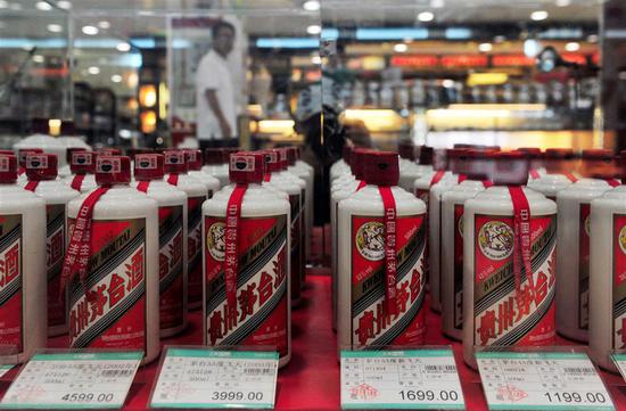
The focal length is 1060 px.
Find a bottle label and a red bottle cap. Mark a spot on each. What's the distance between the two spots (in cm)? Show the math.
Bottle label: pixel (250, 284), depth ≈ 96.1 cm
Red bottle cap: pixel (509, 169), depth ≈ 95.9 cm
Gap across the image ≈ 25.5 cm
Depth gap = 96.1 - 95.9 = 0.2 cm
Straight-line distance = √(gap across the image² + depth gap²) = √(25.5² + 0.2²) = 25.5 cm
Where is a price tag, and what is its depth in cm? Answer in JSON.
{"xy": [542, 381], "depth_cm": 87.7}
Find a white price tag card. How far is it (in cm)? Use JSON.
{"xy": [401, 379], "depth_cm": 87.8}
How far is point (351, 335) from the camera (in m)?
0.979
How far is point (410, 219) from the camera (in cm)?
95.5
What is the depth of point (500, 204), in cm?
94.4
